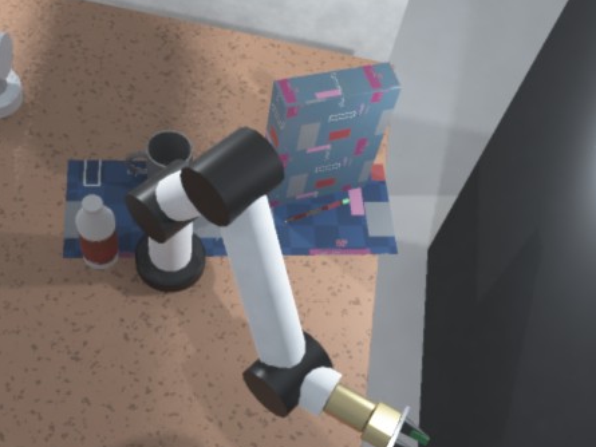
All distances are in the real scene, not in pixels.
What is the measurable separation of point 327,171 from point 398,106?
1.252 m

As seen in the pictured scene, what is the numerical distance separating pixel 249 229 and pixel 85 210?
1.142ft

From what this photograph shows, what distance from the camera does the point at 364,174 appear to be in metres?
1.465

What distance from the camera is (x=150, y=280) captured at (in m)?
1.311

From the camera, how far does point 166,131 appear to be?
139.8 cm

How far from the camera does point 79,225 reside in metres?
1.248

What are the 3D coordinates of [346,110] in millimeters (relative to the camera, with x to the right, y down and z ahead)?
(78, -181, 1267)

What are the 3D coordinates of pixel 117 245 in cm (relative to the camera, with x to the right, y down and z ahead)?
(-30.0, 3.8, 132.6)

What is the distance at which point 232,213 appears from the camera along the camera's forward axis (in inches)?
37.85

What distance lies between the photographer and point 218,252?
1390 mm

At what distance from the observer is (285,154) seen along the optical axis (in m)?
1.319

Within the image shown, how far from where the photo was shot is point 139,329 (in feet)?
4.251

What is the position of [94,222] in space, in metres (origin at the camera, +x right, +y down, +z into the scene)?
(-0.314, 0.000, 1.237)

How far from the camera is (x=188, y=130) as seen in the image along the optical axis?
4.983 ft
